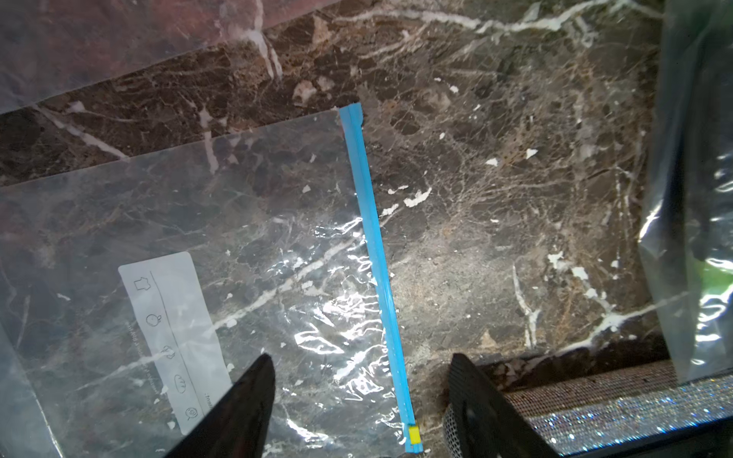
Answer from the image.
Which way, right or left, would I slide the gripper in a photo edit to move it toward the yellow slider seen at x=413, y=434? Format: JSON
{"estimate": "right"}

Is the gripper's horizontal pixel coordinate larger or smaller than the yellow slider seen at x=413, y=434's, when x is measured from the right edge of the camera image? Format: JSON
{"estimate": "larger"}

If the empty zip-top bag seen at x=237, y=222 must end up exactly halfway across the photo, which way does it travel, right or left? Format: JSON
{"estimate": "right"}

